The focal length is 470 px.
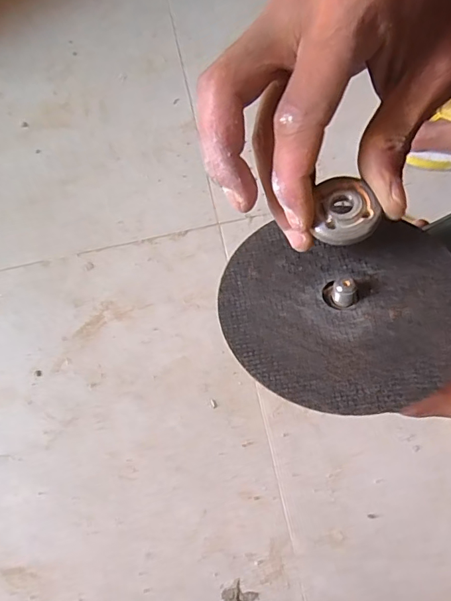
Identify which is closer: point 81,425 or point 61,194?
point 81,425

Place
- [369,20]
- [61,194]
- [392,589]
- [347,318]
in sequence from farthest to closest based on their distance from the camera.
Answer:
1. [61,194]
2. [392,589]
3. [347,318]
4. [369,20]

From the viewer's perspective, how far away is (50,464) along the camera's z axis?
0.396 meters

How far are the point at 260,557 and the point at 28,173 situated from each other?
40.5cm

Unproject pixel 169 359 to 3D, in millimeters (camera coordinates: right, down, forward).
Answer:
(-49, 52, 415)

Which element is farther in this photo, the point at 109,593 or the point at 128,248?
the point at 128,248

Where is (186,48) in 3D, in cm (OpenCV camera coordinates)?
(-4.0, -26.2, 49.2)

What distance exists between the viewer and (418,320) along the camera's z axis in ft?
0.632

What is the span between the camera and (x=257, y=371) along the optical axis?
0.188 m

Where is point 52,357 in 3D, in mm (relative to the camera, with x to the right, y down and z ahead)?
(-153, 50, 419)

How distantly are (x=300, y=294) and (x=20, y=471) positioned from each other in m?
0.314

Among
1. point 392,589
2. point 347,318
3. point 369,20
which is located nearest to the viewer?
point 369,20

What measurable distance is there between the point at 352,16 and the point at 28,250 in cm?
37.0

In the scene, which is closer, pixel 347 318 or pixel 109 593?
pixel 347 318

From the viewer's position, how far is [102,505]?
388mm

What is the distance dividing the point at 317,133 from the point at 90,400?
32.0cm

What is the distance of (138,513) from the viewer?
0.387 m

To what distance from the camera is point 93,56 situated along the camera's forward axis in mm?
495

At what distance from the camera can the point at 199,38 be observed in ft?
1.634

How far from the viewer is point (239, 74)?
0.165 metres

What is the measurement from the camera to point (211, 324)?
1.367 ft

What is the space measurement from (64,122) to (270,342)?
0.385 meters

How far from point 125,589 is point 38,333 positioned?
0.223 meters
